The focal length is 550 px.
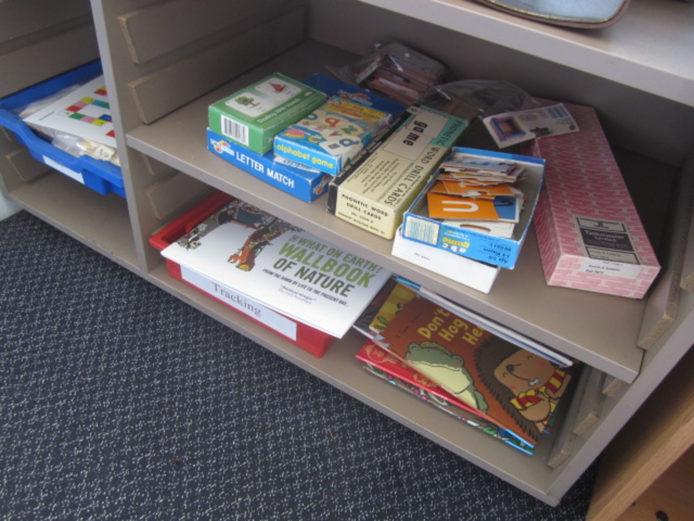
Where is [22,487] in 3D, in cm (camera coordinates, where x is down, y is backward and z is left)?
(29, -71, 41)

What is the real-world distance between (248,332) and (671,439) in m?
0.57

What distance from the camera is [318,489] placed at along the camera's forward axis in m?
0.75

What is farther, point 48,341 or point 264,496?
point 48,341

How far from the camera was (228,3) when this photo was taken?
0.80m

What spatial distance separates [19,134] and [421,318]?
2.33 feet

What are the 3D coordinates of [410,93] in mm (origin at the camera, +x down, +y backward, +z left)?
(-272, -907, -104)

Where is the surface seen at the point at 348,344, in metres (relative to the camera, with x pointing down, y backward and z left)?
(0.13, -0.85, 0.00)

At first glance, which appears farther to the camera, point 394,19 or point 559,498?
point 394,19

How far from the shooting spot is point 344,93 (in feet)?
2.66

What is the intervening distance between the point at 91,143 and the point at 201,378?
0.40 metres

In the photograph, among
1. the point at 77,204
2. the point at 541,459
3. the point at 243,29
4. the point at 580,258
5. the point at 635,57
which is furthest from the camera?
the point at 77,204

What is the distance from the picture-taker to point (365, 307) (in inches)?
30.7

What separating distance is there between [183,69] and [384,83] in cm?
32

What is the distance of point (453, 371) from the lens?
2.52 feet

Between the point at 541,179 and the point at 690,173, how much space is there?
25 centimetres

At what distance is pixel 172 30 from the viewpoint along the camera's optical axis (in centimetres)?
73

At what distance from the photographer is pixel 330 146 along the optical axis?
68 centimetres

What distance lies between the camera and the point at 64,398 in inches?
31.6

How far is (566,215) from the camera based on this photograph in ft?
2.15

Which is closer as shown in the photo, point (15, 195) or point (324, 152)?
point (324, 152)

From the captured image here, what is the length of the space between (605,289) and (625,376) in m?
0.11

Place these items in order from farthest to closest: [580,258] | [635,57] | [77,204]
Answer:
[77,204], [580,258], [635,57]
